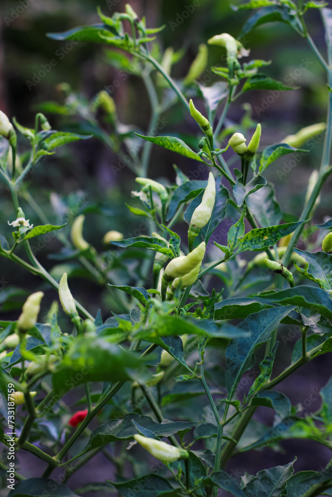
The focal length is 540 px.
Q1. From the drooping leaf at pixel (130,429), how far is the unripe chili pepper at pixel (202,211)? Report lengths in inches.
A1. 5.0 in

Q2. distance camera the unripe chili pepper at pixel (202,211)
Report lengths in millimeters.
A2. 279 mm

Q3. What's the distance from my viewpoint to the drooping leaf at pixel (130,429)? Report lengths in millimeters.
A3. 299 mm

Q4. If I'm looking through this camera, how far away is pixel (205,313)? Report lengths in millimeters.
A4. 274 mm

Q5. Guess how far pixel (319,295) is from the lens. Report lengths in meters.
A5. 0.258 m

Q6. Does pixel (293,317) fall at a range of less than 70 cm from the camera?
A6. yes

